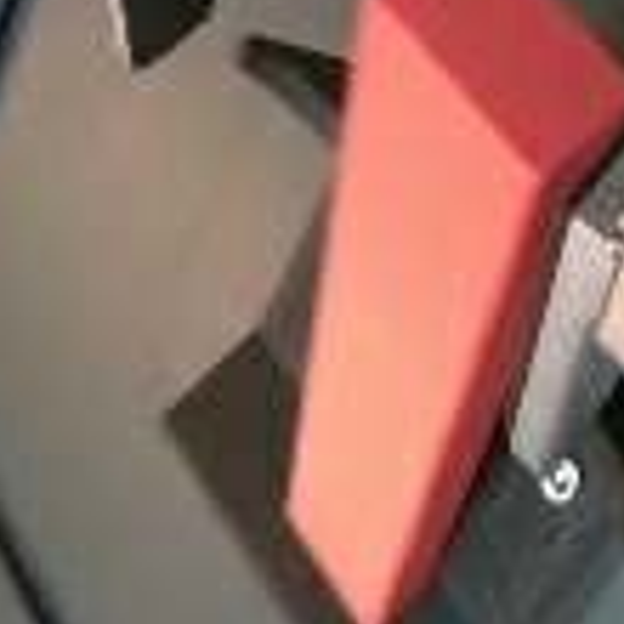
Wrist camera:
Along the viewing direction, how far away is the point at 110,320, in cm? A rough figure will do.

That's 34 centimeters.

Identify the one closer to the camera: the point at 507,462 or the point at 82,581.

The point at 507,462, I think.

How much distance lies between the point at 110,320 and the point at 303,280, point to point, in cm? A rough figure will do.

~10 centimeters

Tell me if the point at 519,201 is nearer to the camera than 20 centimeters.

yes

